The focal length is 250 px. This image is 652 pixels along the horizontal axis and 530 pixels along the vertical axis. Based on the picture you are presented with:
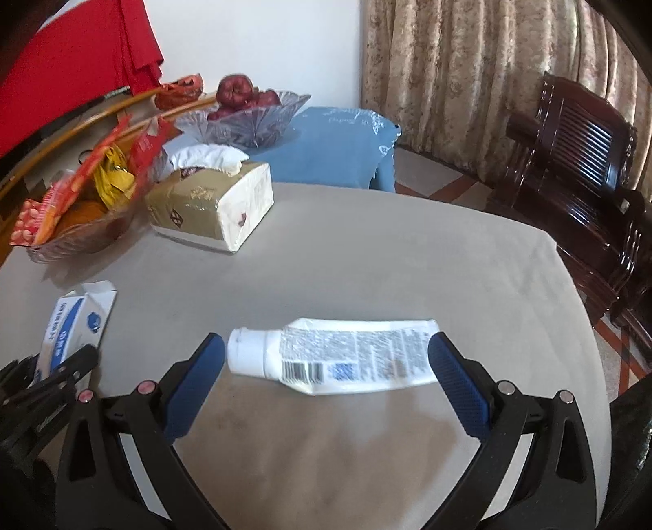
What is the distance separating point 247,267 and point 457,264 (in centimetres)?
18.1

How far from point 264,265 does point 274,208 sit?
84mm

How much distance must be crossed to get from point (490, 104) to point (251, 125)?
1651 millimetres

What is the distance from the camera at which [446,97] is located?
1.331 meters

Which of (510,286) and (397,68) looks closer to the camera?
(510,286)

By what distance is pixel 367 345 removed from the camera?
0.147m

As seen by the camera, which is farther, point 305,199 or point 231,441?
point 305,199

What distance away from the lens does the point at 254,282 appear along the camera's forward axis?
190 mm

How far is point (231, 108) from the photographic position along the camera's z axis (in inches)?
14.08

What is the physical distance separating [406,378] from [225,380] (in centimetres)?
10.9

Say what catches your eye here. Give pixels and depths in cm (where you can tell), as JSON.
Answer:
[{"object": "blue cloth", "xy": [346, 147], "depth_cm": 41.1}, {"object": "gold tissue pack", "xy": [208, 208], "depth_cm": 18.2}, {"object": "dark wooden chair", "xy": [579, 163]}, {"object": "flattened white tube", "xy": [338, 357], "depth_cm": 13.9}, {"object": "grey tabletop", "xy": [367, 253], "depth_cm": 20.9}]

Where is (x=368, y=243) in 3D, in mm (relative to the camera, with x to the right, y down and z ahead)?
(37, -21, 218)

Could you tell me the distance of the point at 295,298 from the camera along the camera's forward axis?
179 mm

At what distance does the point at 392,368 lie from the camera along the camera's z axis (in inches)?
5.42

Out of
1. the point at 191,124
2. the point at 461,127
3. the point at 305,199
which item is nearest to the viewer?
the point at 305,199

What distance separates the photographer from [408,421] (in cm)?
11.6

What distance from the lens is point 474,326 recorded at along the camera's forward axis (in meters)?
0.156

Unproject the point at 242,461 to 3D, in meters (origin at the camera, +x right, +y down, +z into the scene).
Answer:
(-0.046, 0.106, 0.099)
